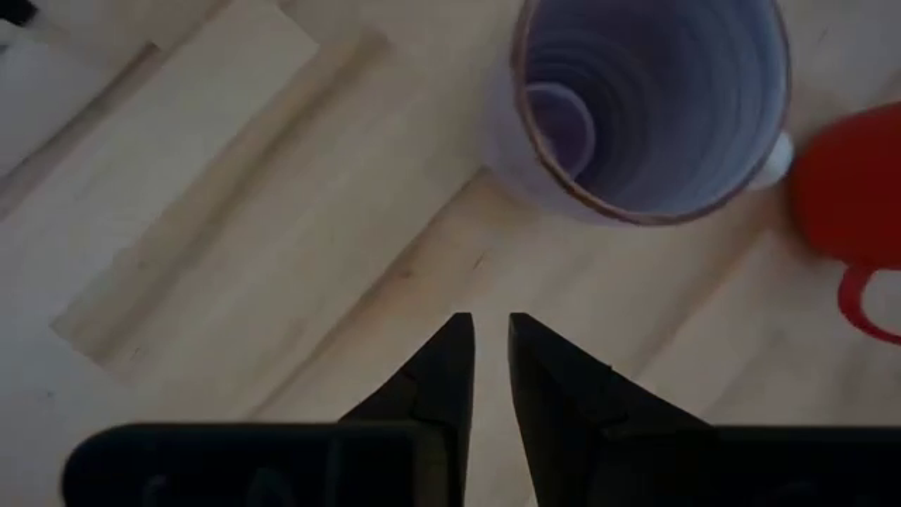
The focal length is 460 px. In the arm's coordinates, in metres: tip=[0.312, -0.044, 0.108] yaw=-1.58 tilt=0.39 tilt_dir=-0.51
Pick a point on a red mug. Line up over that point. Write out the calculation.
Red mug: pixel (846, 171)
Going straight down, the gripper lands at: (430, 294)
Error right in the image: about 0.196 m
Error up in the image: about 0.059 m
Image right, in the arm's axes = (cos(yaw), sin(yaw)) = (cos(-1.58), sin(-1.58)) = (-0.009, -1.000)
Image up, in the arm's axes = (-sin(yaw), cos(yaw)) = (1.000, -0.009)
Move = error right * image right + error up * image up = 0.196 * (-0.009, -1.000) + 0.059 * (1.000, -0.009) = (0.057, -0.197) m
New position = tip + move = (0.312, -0.044) + (0.057, -0.197) = (0.369, -0.241) m
Distance to move = sqrt(0.057^2 + (-0.197)^2) = 0.205 m
Lined up before moving (within 0.02 m)? 0.205 >= 0.02, so no
